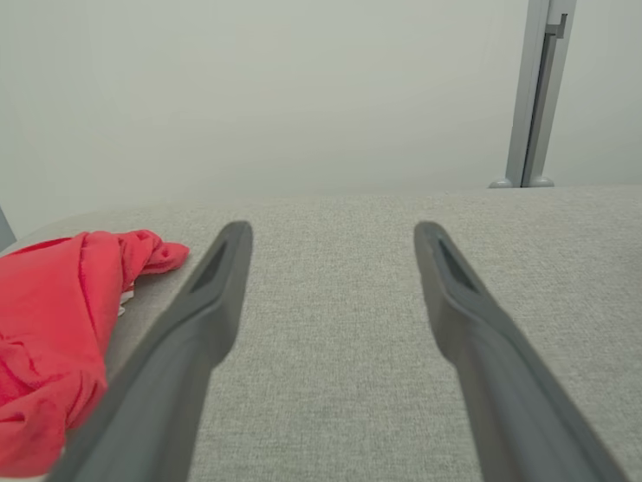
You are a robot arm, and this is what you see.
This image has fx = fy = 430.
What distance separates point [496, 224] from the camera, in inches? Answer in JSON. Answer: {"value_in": 14.1}
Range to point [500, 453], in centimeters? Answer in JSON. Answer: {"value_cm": 6.1}
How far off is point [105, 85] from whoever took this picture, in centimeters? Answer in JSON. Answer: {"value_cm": 68.4}
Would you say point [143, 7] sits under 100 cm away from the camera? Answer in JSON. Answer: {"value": true}
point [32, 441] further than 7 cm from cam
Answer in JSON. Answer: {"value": true}
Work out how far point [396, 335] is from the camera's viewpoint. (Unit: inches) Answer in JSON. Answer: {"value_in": 10.2}
